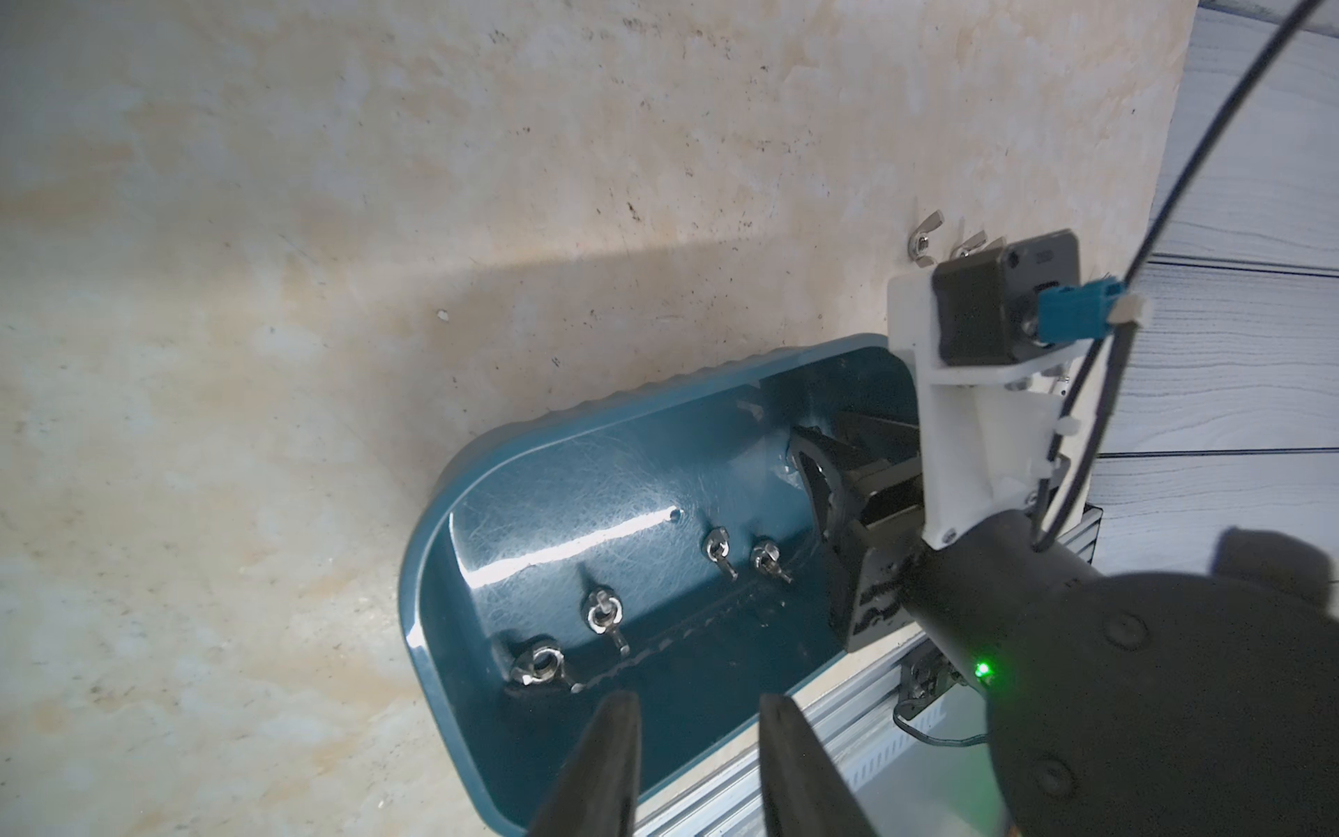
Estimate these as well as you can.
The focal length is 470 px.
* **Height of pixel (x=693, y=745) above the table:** 6 cm
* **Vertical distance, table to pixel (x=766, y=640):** 3 cm
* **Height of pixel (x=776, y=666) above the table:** 5 cm
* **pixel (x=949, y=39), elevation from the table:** 0 cm
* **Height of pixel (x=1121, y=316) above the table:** 15 cm
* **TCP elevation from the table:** 14 cm
